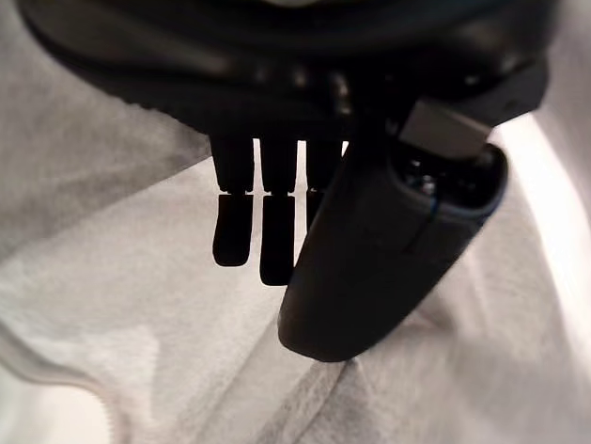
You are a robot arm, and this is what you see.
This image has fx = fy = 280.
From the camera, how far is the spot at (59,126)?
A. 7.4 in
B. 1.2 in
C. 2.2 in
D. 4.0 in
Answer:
A.
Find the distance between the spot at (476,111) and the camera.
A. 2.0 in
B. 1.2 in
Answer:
A.
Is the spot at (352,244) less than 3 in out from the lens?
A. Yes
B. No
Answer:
A.
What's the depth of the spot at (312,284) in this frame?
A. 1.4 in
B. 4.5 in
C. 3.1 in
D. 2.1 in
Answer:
C.
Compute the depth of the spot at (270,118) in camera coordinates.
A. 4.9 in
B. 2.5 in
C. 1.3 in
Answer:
B.
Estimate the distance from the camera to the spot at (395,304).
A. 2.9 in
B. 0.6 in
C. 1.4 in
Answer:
A.
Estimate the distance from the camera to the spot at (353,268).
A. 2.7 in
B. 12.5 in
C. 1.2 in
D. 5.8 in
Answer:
A.
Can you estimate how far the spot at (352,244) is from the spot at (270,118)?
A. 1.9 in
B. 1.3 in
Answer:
B.
